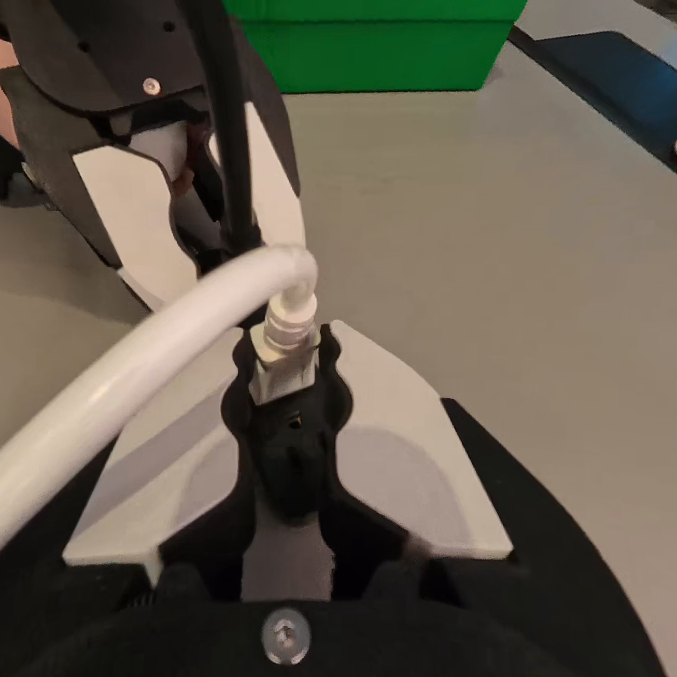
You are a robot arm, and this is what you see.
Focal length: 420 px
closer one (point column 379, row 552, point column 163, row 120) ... point column 379, row 552
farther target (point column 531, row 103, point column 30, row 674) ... point column 531, row 103
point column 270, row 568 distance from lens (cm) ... 15.4
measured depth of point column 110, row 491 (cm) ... 6.8
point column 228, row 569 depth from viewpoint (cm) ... 15.0
